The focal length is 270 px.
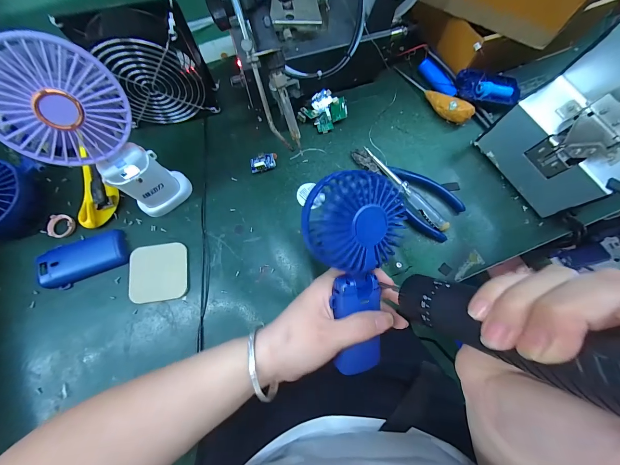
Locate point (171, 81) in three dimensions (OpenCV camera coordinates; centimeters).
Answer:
(-15.7, -17.1, 30.4)

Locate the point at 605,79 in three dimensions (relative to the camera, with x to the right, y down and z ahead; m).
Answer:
(0.280, -0.145, 0.255)

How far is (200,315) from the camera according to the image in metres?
0.302

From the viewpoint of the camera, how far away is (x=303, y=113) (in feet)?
1.160

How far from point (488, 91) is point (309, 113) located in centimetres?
23.2

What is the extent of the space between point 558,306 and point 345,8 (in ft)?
1.218

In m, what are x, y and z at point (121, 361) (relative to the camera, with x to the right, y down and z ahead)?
(-0.203, 0.139, 0.290)

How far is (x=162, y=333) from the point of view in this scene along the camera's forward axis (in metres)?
0.299

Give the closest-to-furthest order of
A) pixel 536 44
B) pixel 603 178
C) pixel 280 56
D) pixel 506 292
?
pixel 506 292, pixel 280 56, pixel 603 178, pixel 536 44

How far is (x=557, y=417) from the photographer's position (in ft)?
0.402

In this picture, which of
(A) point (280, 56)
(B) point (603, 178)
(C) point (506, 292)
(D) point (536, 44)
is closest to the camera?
(C) point (506, 292)

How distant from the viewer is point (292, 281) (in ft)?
1.000

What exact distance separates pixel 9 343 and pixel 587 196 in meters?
0.630

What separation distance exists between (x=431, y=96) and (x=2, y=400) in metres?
0.605

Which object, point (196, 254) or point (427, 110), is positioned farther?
point (427, 110)

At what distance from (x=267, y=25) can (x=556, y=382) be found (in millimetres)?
280

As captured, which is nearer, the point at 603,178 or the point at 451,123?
the point at 603,178

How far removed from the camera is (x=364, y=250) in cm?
21.9

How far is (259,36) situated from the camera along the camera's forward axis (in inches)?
8.11

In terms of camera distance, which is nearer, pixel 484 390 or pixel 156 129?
pixel 484 390

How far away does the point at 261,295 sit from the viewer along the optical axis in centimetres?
30.6

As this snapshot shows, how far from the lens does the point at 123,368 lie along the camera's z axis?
0.288 meters

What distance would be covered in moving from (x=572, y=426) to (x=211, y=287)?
30.0 cm
